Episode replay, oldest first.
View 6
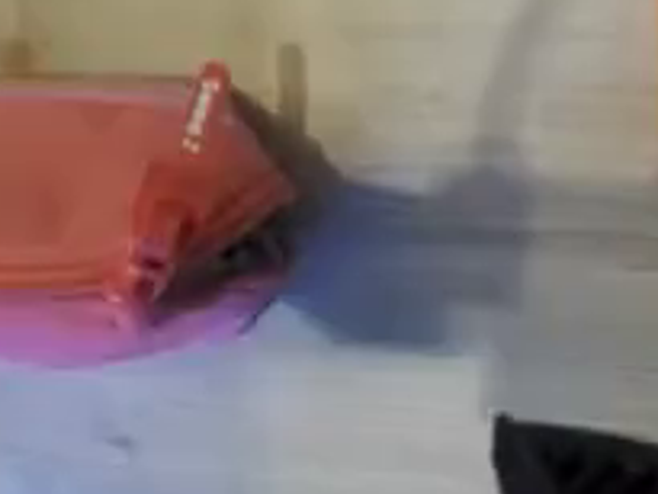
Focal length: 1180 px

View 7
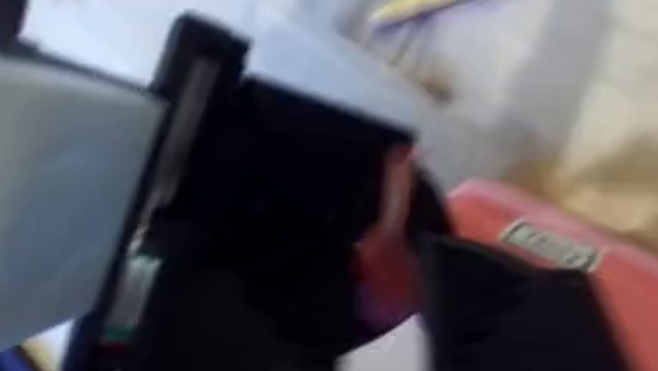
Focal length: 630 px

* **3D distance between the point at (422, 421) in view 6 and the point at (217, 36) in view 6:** 12.9 cm.
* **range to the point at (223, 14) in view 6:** 34.5 cm.
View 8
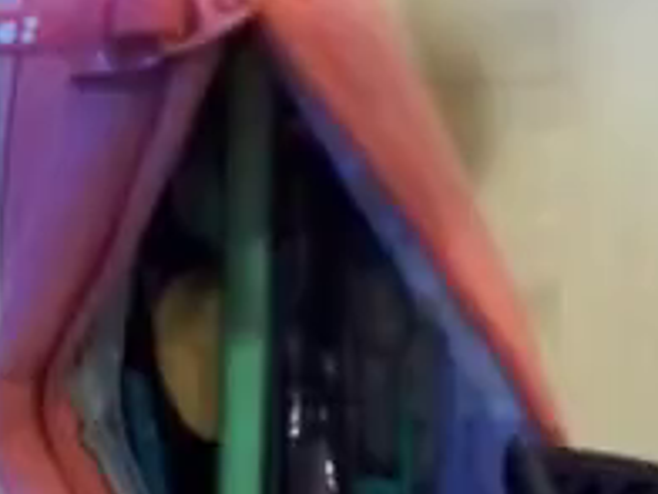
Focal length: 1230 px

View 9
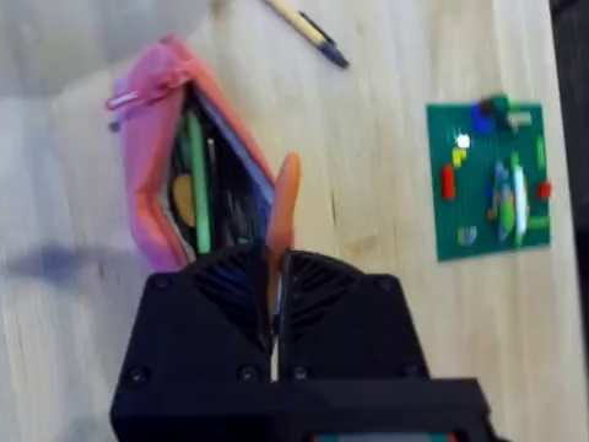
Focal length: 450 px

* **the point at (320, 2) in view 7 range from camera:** 33.8 cm.
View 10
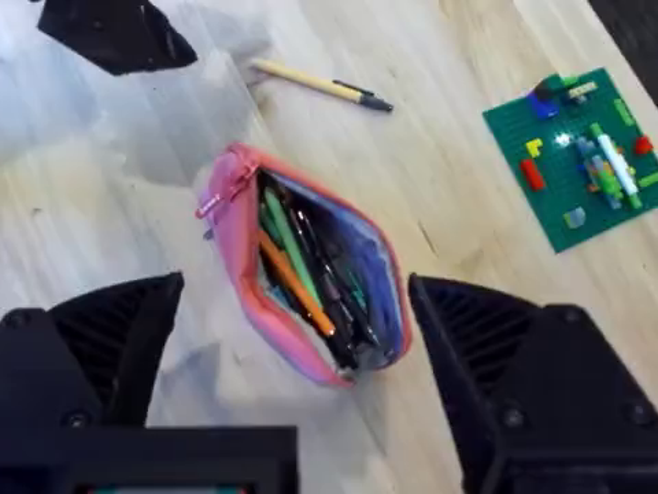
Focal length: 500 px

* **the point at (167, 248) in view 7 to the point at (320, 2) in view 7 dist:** 20.9 cm.
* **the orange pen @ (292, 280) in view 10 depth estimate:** 40.9 cm.
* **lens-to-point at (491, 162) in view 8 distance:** 31.4 cm.
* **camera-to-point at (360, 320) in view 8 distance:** 27.1 cm.
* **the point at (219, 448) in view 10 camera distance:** 9.7 cm.
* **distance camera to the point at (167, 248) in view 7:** 16.7 cm.
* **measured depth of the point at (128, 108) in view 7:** 14.3 cm.
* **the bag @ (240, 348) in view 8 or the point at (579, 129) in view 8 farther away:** The point at (579, 129) in view 8.
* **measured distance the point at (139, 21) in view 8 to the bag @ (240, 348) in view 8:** 8.8 cm.
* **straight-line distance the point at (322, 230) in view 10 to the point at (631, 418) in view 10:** 32.1 cm.
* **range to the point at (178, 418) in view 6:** 37.6 cm.
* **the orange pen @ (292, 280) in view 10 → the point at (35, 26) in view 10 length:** 34.6 cm.
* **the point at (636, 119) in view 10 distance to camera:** 56.5 cm.
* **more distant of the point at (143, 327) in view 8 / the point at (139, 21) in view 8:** The point at (143, 327) in view 8.
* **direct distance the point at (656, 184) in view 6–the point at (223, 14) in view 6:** 13.0 cm.
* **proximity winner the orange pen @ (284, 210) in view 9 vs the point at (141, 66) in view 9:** The orange pen @ (284, 210) in view 9.
